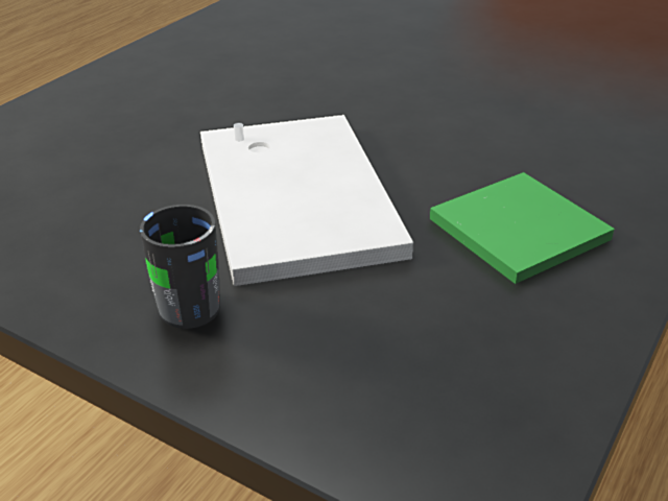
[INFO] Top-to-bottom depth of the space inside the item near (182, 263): 2.5 in
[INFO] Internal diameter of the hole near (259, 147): 0.7 in
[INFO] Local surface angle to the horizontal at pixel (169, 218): 90 degrees
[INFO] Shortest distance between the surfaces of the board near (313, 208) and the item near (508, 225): 1.1 in
